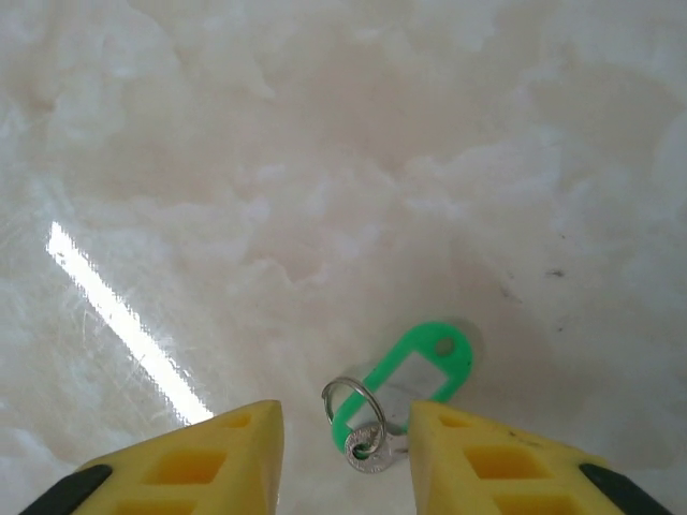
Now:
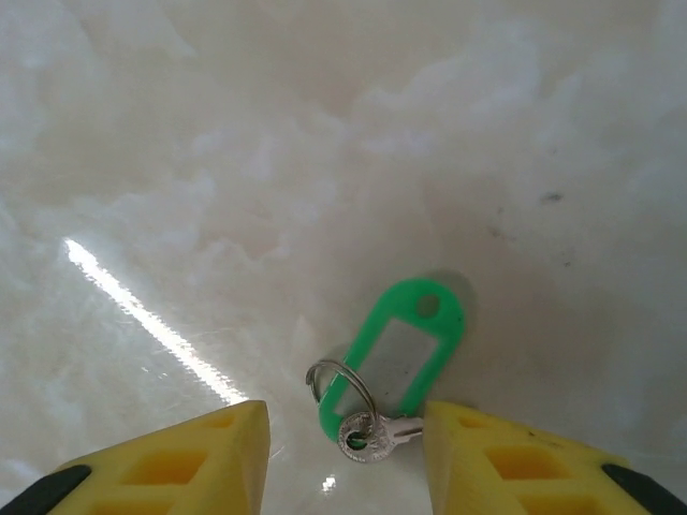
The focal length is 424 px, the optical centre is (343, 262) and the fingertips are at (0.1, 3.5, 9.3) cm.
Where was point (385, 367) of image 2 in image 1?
[398, 393]
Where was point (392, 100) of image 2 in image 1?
[438, 169]
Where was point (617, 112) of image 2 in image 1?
[618, 215]
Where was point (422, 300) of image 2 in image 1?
[441, 342]
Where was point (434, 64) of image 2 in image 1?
[478, 147]
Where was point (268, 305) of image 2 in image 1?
[299, 322]
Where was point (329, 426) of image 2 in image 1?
[338, 437]
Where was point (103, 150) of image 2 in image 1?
[172, 160]
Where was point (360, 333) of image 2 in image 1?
[382, 360]
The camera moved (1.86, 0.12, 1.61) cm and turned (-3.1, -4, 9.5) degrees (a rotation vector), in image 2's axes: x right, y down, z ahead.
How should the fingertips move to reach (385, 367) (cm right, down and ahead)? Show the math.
Match in image 1: (398, 393)
Lens distortion: small
Without the rotation = (398, 393) rotated by (3.1, 4, -9.5) degrees = (446, 357)
Parallax in x = 446 - 385 = 61 px
Pixels from centre = 446 - 343 = 103 px
Depth = (focal length * move right - pixels from centre * move ahead) / parallax = (424 * 1.86 - 103 * 1.61) / 61 = (788.64 - 165.83) / 61 = 622.81 / 61 = 10.2 cm
Right of the camera = (x - centre x) * depth / focal length = (385 - 343) * 10.2 / 424 = 1.0 cm
Down from the camera = (y - centre y) * depth / focal length = (367 - 262) * 10.2 / 424 = 2.5 cm
From the fingertips = (right, down, depth) - fingertips = (1.0, 2.5, 10.2) - (0.1, 3.5, 9.3) = (0.9, -1.0, 0.9) cm
Between the fingers? maybe
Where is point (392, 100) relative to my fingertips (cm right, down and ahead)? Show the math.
Match in image 1: (438, 169)
Lens distortion: small
Without the rotation = (438, 169) rotated by (3.1, 4, -9.5) degrees = (452, 125)
Parallax in x = 452 - 392 = 60 px
Pixels from centre = 452 - 343 = 109 px
Depth = (focal length * move right - pixels from centre * move ahead) / parallax = (424 * 1.86 - 109 * 1.61) / 60 = (788.64 - 175.49) / 60 = 613.15 / 60 = 10.2 cm
Right of the camera = (x - centre x) * depth / focal length = (392 - 343) * 10.2 / 424 = 1.2 cm
Down from the camera = (y - centre y) * depth / focal length = (100 - 262) * 10.2 / 424 = -3.9 cm
From the fingertips = (right, down, depth) - fingertips = (1.2, -3.9, 10.2) - (0.1, 3.5, 9.3) = (1.1, -7.4, 0.9) cm
Between the fingers? no
